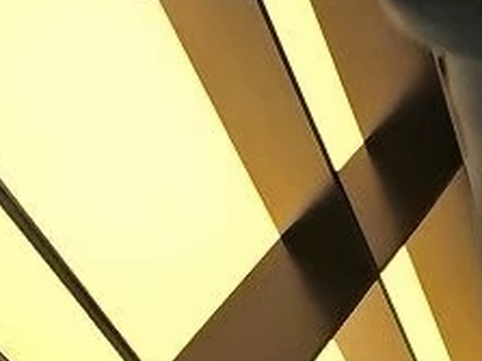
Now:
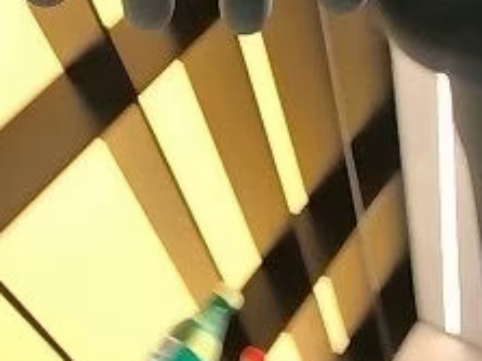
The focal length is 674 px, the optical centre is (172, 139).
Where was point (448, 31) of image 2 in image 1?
on the gripper
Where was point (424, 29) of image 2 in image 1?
on the gripper
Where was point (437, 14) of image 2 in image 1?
on the gripper
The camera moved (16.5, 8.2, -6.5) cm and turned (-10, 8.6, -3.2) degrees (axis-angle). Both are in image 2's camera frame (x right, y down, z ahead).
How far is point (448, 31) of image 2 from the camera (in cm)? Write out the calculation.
In image 1: it moves with the camera, so can't triangulate
Depth ≈ 6.7 cm
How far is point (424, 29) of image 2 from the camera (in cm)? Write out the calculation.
In image 1: it moves with the camera, so can't triangulate
Depth ≈ 7.0 cm
